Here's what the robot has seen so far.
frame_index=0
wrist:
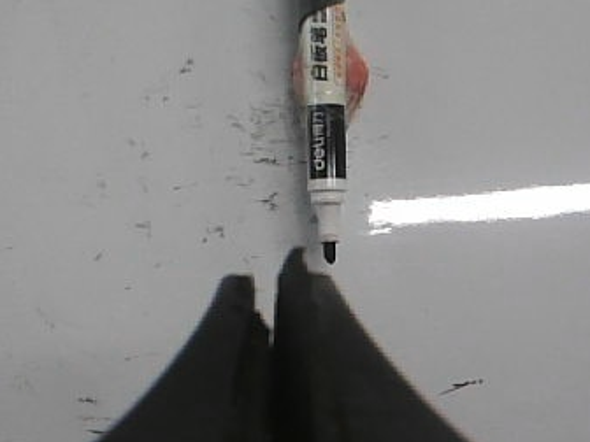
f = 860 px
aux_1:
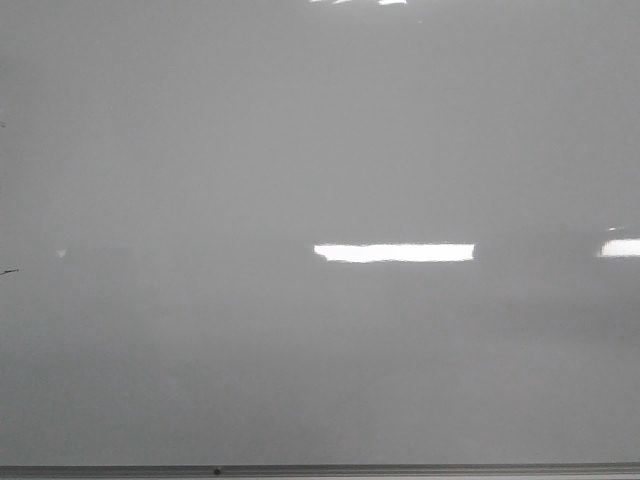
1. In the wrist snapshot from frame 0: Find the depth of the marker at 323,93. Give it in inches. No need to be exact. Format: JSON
{"value_in": 12}
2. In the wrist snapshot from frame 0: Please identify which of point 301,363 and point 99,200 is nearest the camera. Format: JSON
{"value": "point 301,363"}
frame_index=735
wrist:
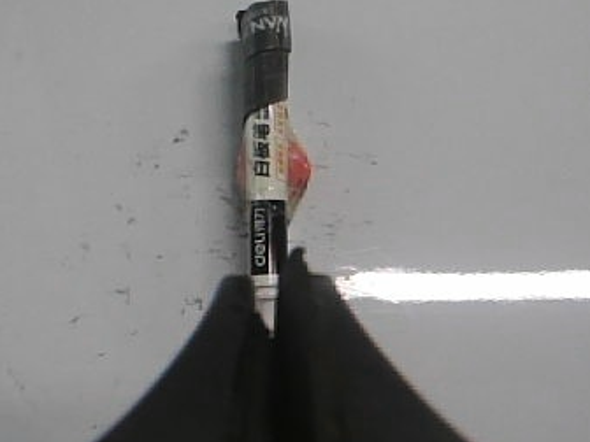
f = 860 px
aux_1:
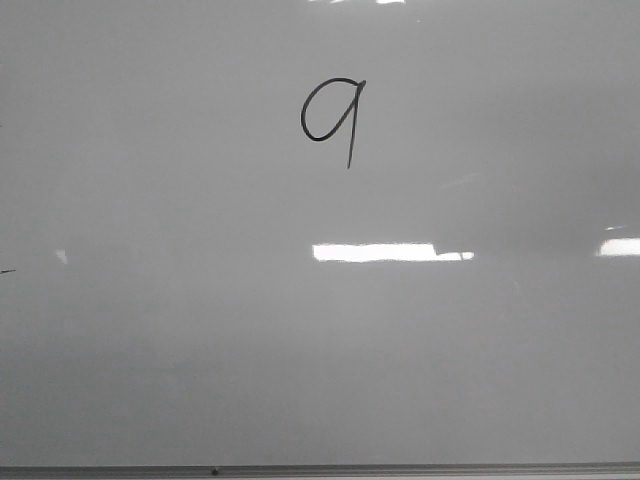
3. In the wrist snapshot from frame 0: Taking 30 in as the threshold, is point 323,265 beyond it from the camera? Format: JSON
{"value": false}
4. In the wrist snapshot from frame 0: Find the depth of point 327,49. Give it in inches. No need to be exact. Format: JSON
{"value_in": 12}
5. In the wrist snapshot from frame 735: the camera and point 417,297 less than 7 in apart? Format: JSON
{"value": false}
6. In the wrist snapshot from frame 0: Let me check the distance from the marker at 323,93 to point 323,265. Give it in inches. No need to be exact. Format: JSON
{"value_in": 3}
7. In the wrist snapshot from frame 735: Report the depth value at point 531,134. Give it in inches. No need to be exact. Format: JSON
{"value_in": 14}
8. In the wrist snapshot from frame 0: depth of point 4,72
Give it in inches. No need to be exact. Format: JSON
{"value_in": 14}
